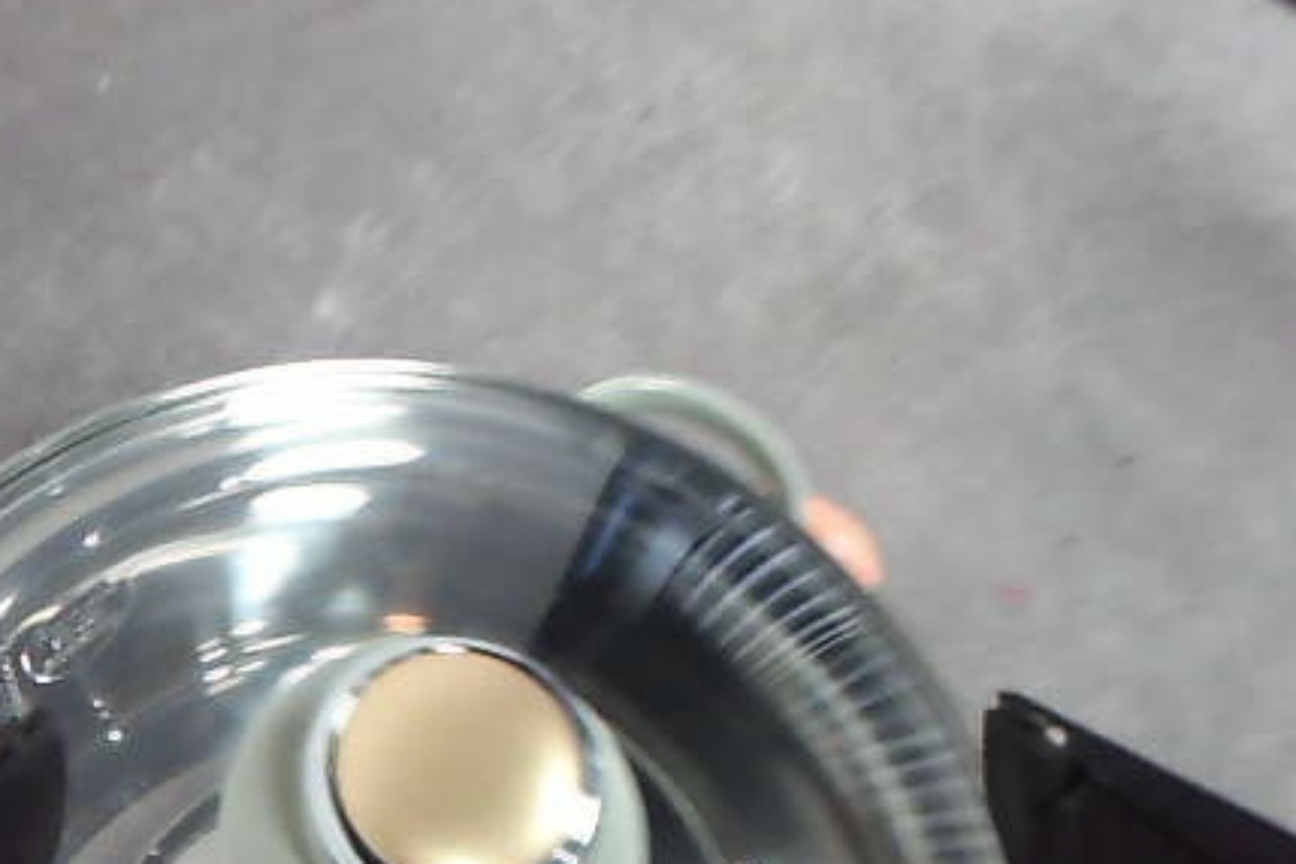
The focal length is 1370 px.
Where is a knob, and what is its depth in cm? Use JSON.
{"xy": [460, 786], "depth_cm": 20.9}
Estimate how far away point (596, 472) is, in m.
0.326
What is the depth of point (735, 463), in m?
0.361
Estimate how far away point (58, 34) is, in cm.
56.7
